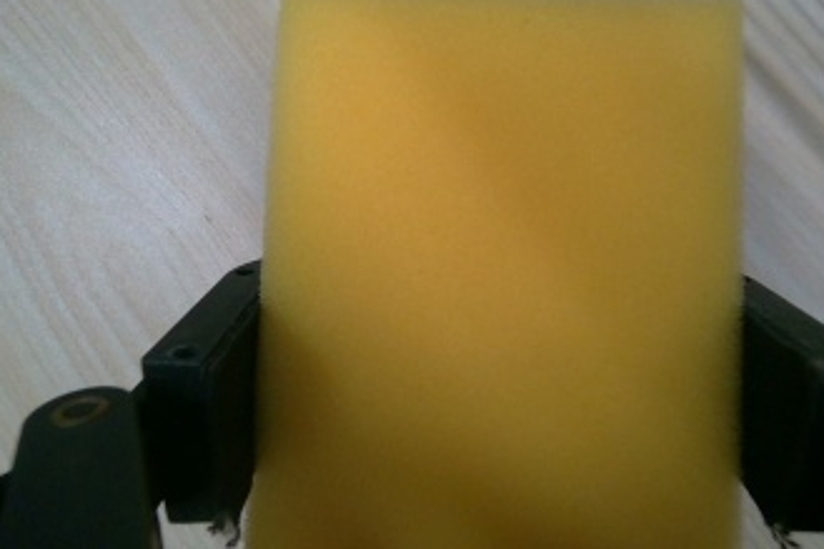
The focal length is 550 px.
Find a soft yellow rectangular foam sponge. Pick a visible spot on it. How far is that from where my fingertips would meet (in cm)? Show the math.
Where the fingertips would meet: at (470, 279), depth ≈ 11.2 cm
Soft yellow rectangular foam sponge: at (504, 274), depth ≈ 7.5 cm
Ahead = object depth − fingertip depth = 7.5 − 11.2 = -3.7 cm
Right of the fingertips ≈ 0.2 cm
Down from the fingertips ≈ -0.3 cm
Total distance = √(ahead² + right² + down²) = √((-3.7)² + 0.2² + (-0.3)²) = 3.7 cm
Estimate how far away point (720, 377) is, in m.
0.08
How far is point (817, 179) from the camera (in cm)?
12.3
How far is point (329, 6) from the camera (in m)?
0.08
